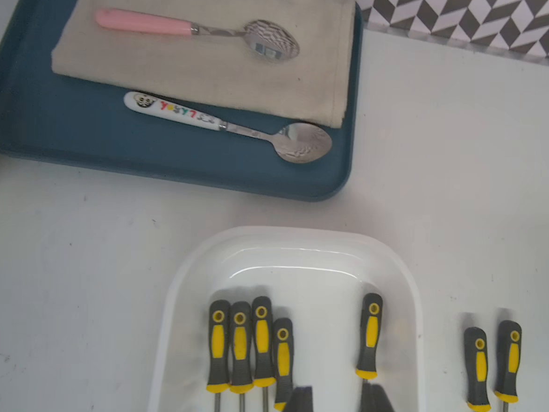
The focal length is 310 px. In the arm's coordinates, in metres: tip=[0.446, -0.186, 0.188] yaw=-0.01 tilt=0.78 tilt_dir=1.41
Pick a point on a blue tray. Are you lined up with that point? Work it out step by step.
Blue tray: at (41, 124)
Going straight down, the gripper lands at: (284, 342)
Gap right in the image ≈ -0.223 m
Gap up in the image ≈ 0.174 m
Image right, in the arm's axes = (cos(yaw), sin(yaw)) = (cos(-0.01), sin(-0.01)) = (1.000, -0.010)
Image up, in the arm's axes = (-sin(yaw), cos(yaw)) = (0.010, 1.000)
Move = gap right × image right + gap up × image up = -0.223 × (1.000, -0.010) + 0.174 × (0.010, 1.000) = (-0.221, 0.176) m
New position = tip + move = (0.446, -0.186) + (-0.221, 0.176) = (0.225, -0.010) m
Length of the move = √((-0.221)² + 0.176²) = 0.283 m
Lined up (within 0.02 m)? 0.283 ≥ 0.02, so no
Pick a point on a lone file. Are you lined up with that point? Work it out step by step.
Lone file: at (370, 337)
Going straight down, the gripper lands at: (284, 342)
Gap right in the image ≈ 0.070 m
Gap up in the image ≈ 0.004 m
Image right, in the arm's axes = (cos(yaw), sin(yaw)) = (cos(-0.01), sin(-0.01)) = (1.000, -0.010)
Image up, in the arm's axes = (-sin(yaw), cos(yaw)) = (0.010, 1.000)
Move = gap right × image right + gap up × image up = 0.070 × (1.000, -0.010) + 0.004 × (0.010, 1.000) = (0.070, 0.003) m
New position = tip + move = (0.446, -0.186) + (0.070, 0.003) = (0.516, -0.183) m
Length of the move = √(0.070² + 0.003²) = 0.070 m
Lined up (within 0.02 m)? 0.070 ≥ 0.02, so no
